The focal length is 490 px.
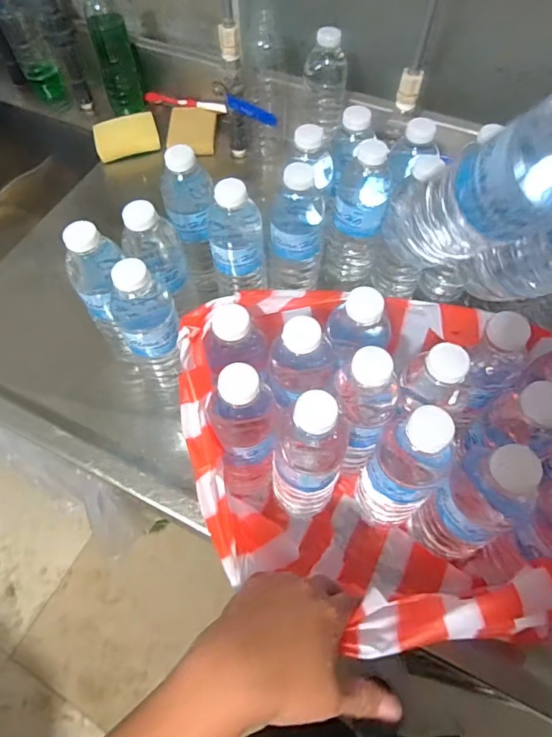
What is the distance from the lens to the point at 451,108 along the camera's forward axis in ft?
2.307

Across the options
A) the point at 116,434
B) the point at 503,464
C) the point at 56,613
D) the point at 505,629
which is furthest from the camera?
the point at 56,613

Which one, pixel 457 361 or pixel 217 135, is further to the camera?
pixel 217 135

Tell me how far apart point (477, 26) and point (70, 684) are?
150.2 cm

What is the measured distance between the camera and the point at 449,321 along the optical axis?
405 millimetres

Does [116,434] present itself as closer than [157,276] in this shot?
No

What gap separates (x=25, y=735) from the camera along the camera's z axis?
1154 mm

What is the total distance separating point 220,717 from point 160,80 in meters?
0.890

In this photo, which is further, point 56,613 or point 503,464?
point 56,613

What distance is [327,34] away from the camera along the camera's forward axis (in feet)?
1.892

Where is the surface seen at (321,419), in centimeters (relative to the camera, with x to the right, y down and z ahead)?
(3.3, 3.5, 36.5)

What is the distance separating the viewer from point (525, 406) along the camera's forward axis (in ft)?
1.224

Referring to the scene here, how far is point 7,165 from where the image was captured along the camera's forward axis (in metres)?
1.083

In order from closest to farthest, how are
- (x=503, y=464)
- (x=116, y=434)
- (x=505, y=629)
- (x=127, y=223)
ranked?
1. (x=503, y=464)
2. (x=505, y=629)
3. (x=127, y=223)
4. (x=116, y=434)

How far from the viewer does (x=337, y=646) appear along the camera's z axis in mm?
343

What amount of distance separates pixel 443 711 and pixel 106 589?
31.96 inches

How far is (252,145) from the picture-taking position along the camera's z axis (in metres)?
0.755

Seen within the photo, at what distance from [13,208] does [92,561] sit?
92.0cm

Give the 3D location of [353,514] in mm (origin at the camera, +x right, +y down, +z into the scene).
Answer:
(80, 148, 529)

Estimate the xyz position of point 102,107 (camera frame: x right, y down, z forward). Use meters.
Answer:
(-0.312, -0.470, 0.825)

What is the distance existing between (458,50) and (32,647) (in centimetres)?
146.3

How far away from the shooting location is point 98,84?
0.798 m

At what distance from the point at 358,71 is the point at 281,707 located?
767mm
